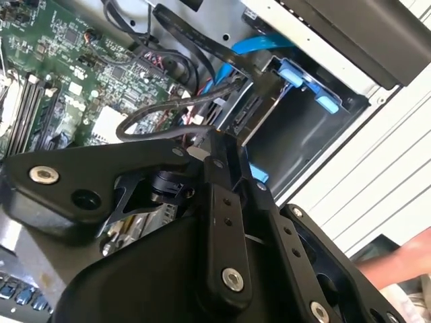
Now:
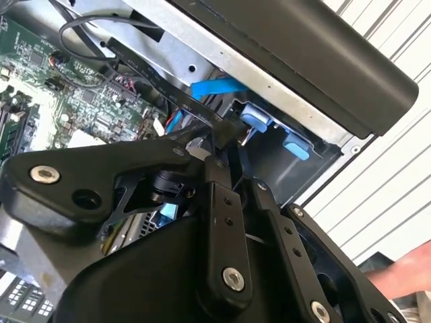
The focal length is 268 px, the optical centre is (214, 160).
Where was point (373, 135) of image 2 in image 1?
[398, 86]
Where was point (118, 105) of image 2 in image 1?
[146, 81]
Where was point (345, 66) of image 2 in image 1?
[376, 20]
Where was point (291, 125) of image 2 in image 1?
[324, 79]
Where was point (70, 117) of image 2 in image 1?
[99, 93]
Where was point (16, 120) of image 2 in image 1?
[50, 95]
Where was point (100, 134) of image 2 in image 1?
[126, 110]
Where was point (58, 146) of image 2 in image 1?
[86, 122]
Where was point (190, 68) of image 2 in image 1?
[224, 37]
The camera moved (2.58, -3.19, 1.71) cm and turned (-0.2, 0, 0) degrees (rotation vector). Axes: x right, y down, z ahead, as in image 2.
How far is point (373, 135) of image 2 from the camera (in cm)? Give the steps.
Match in image 1: (398, 86)
Lens distortion: small
Corrected for the turn = (398, 86) rotated by (0.2, 0, 0) degrees = (398, 85)
Shift in y = 85 - 135 = -50 px
Pixels from centre = 85 - 160 = -75 px
Depth = (focal length * move down - pixels from centre * move ahead) / shift = (268 * (-3.19) - (-75) * 1.71) / (-50) = (-854.92 - (-128.25)) / (-50) = -726.67 / (-50) = 14.5 cm
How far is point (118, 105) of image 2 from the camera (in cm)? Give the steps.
Match in image 1: (146, 81)
Lens distortion: small
Corrected for the turn = (146, 81) rotated by (0.2, 0, 0) degrees = (146, 80)
Shift in x = 146 - 118 = 28 px
Pixels from centre = 146 - 214 = -68 px
Depth = (focal length * move right - pixels from centre * move ahead) / shift = (268 * 2.58 - (-68) * 1.71) / 28 = (691.44 - (-116.28)) / 28 = 807.72 / 28 = 28.8 cm
